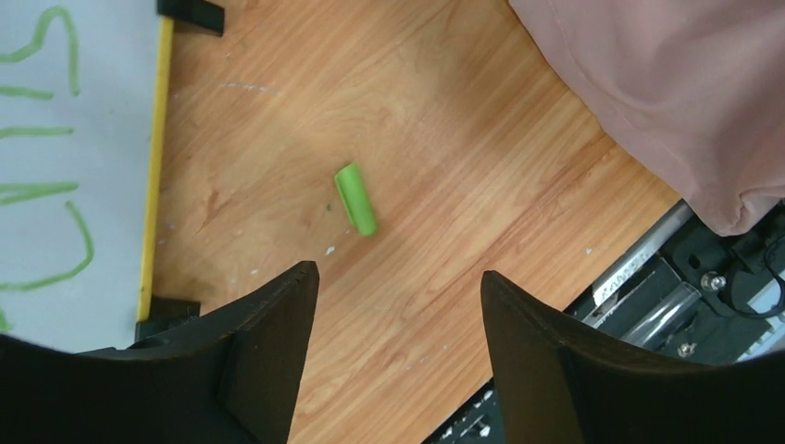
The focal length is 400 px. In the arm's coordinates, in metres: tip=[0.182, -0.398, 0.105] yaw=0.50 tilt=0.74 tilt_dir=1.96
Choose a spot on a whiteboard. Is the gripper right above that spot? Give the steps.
Whiteboard: pixel (77, 43)
Where the gripper would land: (384, 235)
Error right in the picture ≈ -0.129 m
Error up in the picture ≈ 0.087 m
Picture right, in the arm's axes = (cos(yaw), sin(yaw)) = (cos(0.50), sin(0.50)) = (0.878, 0.479)
Picture up, in the arm's axes = (-sin(yaw), cos(yaw)) = (-0.479, 0.878)
Move = error right × picture right + error up × picture up = -0.129 × (0.878, 0.479) + 0.087 × (-0.479, 0.878) = (-0.155, 0.015) m
New position = tip + move = (0.182, -0.398) + (-0.155, 0.015) = (0.027, -0.383) m
Length of the move = √((-0.155)² + 0.015²) = 0.156 m
Lined up (within 0.02 m)? 0.156 ≥ 0.02, so no
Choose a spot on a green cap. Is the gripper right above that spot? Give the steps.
Green cap: pixel (350, 185)
Where the gripper would land: (384, 235)
Error right in the picture ≈ -0.020 m
Error up in the picture ≈ 0.030 m
Picture right, in the arm's axes = (cos(yaw), sin(yaw)) = (cos(0.50), sin(0.50)) = (0.878, 0.479)
Picture up, in the arm's axes = (-sin(yaw), cos(yaw)) = (-0.479, 0.878)
Move = error right × picture right + error up × picture up = -0.020 × (0.878, 0.479) + 0.030 × (-0.479, 0.878) = (-0.032, 0.017) m
New position = tip + move = (0.182, -0.398) + (-0.032, 0.017) = (0.150, -0.381) m
Length of the move = √((-0.032)² + 0.017²) = 0.036 m
Lined up (within 0.02 m)? 0.036 ≥ 0.02, so no
